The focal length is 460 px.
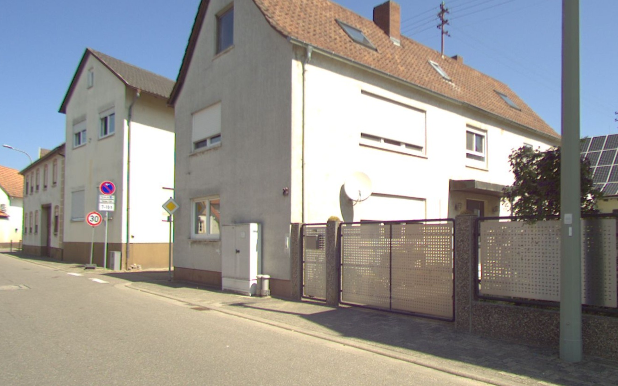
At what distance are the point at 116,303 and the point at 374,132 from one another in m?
7.69

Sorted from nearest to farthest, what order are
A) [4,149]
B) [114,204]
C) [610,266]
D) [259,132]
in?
[610,266] < [259,132] < [114,204] < [4,149]

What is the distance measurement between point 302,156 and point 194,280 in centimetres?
605

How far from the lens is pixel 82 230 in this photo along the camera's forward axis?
23928mm

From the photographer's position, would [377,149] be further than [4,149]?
No

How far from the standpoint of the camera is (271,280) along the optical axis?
36.6ft

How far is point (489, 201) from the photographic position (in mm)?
16506

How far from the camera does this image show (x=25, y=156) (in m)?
38.3

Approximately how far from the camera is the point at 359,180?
11.7 metres

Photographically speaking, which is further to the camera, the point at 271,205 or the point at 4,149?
the point at 4,149

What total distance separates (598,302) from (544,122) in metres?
19.6

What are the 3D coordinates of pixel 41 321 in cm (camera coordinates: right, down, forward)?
(-467, 219, 835)

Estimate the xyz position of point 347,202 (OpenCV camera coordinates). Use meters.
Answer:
(0.98, 0.23, 11.84)

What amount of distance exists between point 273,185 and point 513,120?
11.5 meters

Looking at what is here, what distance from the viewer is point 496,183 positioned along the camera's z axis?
16844mm

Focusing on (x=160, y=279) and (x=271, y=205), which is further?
(x=160, y=279)

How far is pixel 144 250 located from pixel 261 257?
11.7m

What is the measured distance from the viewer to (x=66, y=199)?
25.8 m

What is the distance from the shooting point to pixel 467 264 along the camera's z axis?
6979mm

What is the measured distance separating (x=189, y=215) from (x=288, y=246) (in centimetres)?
562

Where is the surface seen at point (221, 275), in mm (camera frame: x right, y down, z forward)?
(-2462, 2295, 13276)

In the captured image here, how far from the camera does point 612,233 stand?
5.50 m

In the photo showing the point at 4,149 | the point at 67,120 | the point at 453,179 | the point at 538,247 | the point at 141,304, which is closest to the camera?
the point at 538,247
